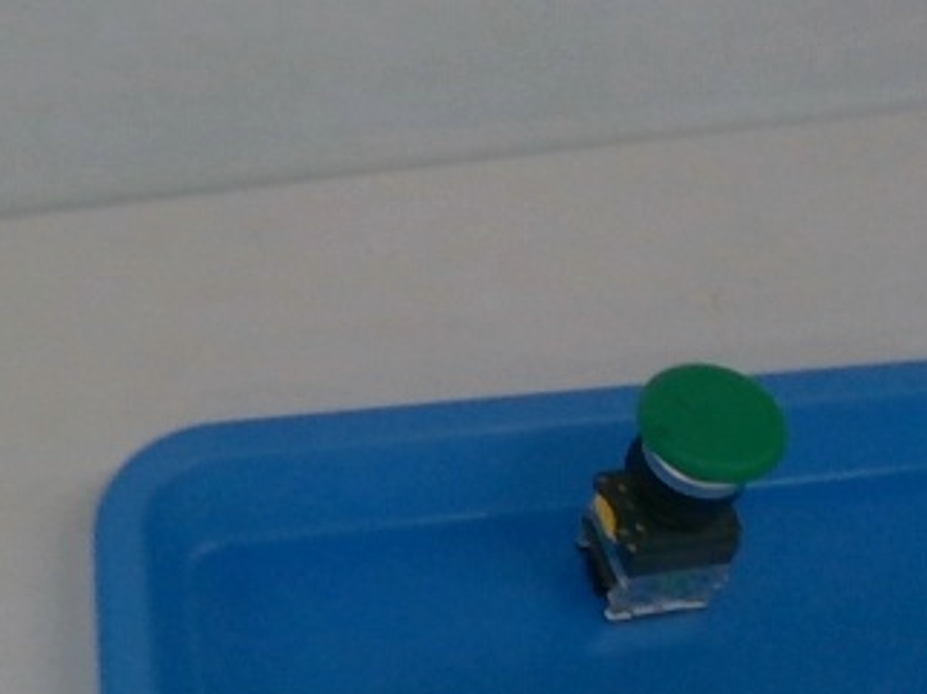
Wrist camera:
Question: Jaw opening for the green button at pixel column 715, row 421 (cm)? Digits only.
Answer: 3.8

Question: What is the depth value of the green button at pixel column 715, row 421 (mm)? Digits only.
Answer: 292

